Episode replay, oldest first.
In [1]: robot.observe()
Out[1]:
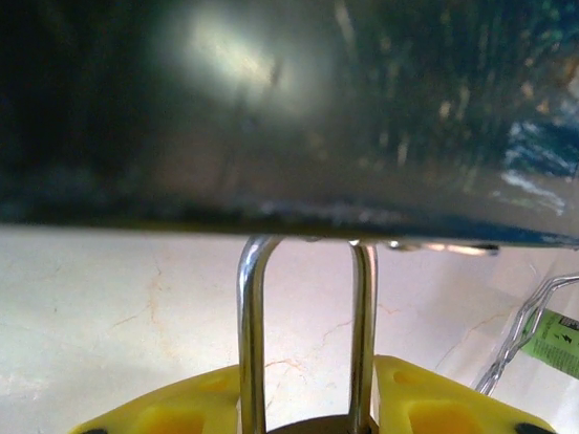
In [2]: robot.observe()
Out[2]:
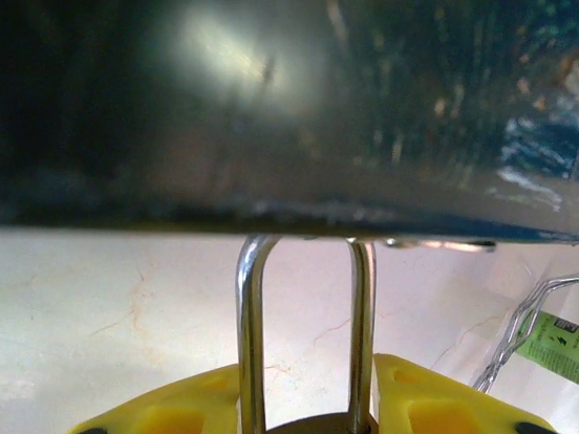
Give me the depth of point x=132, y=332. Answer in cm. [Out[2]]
11.3

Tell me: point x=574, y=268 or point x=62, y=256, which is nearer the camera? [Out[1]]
point x=62, y=256

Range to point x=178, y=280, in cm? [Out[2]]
11.8

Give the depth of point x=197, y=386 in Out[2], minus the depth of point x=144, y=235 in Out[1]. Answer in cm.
-2.6

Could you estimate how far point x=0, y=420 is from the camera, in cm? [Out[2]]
9.7

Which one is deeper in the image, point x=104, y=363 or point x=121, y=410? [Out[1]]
point x=104, y=363

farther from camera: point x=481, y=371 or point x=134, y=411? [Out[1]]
point x=481, y=371

